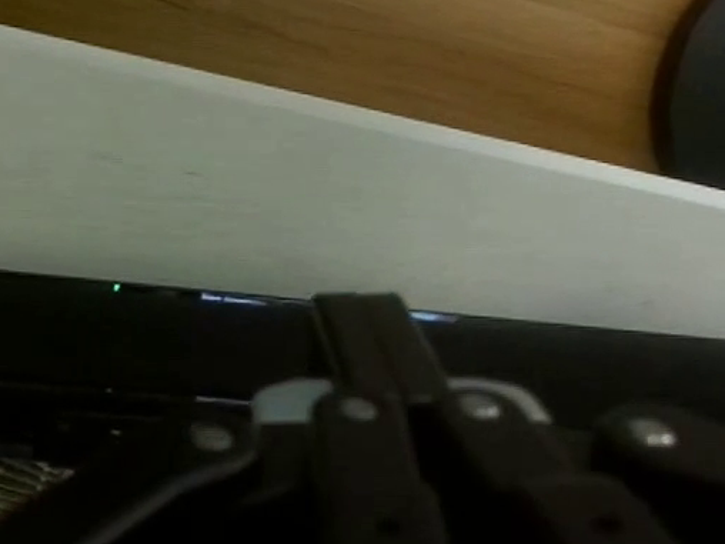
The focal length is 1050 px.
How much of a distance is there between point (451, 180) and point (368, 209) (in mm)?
38

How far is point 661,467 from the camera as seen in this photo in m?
0.123

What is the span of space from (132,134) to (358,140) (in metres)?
0.097

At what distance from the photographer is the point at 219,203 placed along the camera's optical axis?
44.6 centimetres

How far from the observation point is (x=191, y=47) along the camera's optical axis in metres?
1.038

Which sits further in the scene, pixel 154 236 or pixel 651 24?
pixel 651 24

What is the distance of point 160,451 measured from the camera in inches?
4.61

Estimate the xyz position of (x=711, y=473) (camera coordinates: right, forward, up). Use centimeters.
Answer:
(3.6, 12.1, -2.1)

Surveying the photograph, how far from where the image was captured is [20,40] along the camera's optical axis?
1.380 ft

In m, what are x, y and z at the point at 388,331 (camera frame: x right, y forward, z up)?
(0.003, 0.157, -0.009)

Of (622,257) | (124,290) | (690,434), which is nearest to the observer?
(690,434)

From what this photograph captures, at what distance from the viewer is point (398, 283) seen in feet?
1.535

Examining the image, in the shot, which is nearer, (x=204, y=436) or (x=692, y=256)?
(x=204, y=436)

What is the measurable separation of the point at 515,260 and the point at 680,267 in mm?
73

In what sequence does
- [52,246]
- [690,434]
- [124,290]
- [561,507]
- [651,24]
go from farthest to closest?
1. [651,24]
2. [52,246]
3. [124,290]
4. [690,434]
5. [561,507]

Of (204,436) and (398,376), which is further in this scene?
(398,376)

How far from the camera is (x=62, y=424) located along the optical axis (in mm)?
363

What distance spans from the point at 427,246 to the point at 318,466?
353 millimetres

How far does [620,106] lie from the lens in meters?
1.132

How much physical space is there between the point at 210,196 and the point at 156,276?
4.2cm

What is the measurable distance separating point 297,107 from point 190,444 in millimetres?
342

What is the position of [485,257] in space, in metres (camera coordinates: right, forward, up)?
(0.052, 0.474, 0.007)

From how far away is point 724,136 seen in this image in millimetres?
1128
